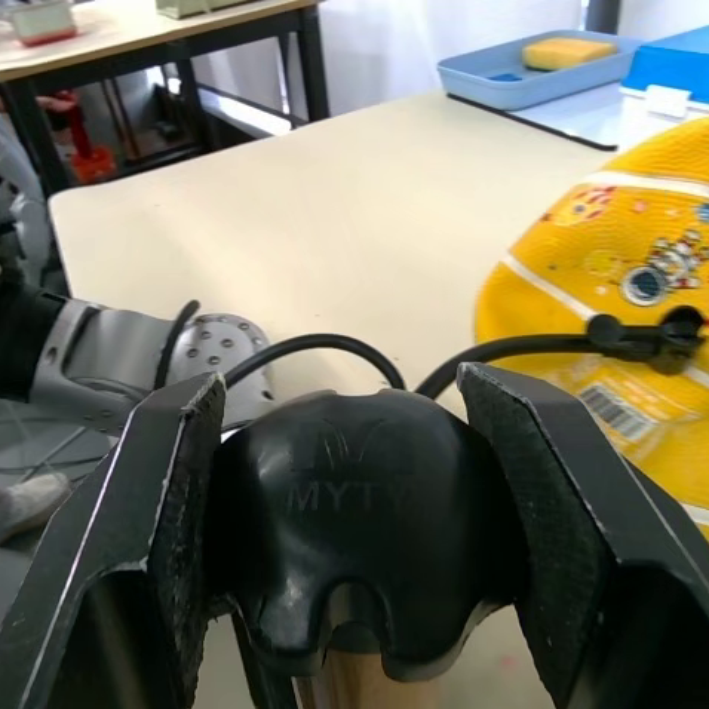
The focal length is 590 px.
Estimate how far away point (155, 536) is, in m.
0.060
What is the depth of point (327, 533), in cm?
7.1
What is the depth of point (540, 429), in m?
0.070
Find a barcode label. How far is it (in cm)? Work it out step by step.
Position in the image: (619, 414)
Opposite edges: (584, 390), (646, 434)
Apparent size = √((646 - 584)² + (434 - 390)²) = 76 px
Physical size ≈ 2.8 cm
Depth = focal length × physical size / apparent size = 590 × 2.8 / 76 = 21.7 cm
